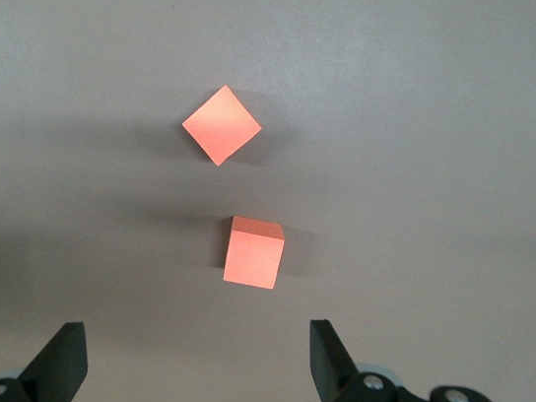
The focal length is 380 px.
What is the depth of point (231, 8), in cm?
42.7
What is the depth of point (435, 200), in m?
0.46
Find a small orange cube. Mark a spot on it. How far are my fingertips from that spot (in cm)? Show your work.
Where the fingertips would meet: at (198, 326), depth: about 16.4 cm
Small orange cube: at (220, 126), depth: about 39.9 cm
Ahead = object depth - fingertip depth = 39.9 - 16.4 = 23.5 cm
Right of the fingertips: about 0.7 cm
Down from the fingertips: about -12.4 cm
Total distance = sqrt(ahead^2 + right^2 + down^2) = sqrt(23.5^2 + 0.7^2 + (-12.4)^2) = 26.6 cm
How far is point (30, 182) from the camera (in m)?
0.49
